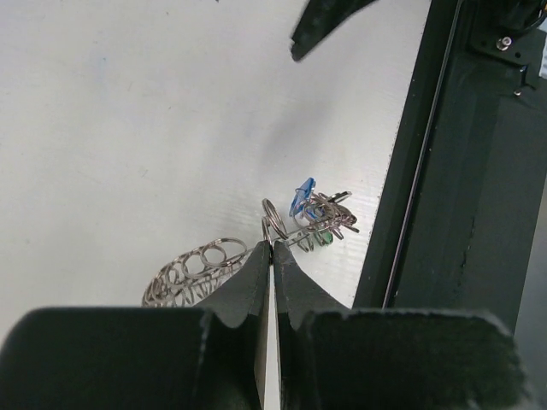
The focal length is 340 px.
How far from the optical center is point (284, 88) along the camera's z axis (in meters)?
0.337

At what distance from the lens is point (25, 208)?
0.980ft

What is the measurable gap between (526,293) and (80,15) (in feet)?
1.718

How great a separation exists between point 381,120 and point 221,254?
0.691 ft

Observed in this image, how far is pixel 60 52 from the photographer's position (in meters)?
0.317

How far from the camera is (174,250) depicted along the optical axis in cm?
30.9

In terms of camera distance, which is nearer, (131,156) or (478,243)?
(131,156)

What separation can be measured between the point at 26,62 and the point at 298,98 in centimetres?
26.0

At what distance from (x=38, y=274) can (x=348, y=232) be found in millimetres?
286

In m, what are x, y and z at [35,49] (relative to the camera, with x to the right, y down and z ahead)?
(-0.228, -0.152, 0.315)

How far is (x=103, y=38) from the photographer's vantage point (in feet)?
1.060

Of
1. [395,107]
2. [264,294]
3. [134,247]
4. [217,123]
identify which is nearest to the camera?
[264,294]

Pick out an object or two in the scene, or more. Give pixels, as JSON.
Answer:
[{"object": "keys", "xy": [318, 220]}, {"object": "ring", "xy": [201, 265]}]

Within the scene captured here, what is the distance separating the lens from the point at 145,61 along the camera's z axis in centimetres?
32.5

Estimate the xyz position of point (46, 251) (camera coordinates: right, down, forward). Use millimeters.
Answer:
(-205, 37, 297)

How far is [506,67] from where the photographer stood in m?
0.360

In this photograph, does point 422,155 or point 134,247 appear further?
point 422,155

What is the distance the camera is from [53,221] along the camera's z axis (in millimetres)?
300
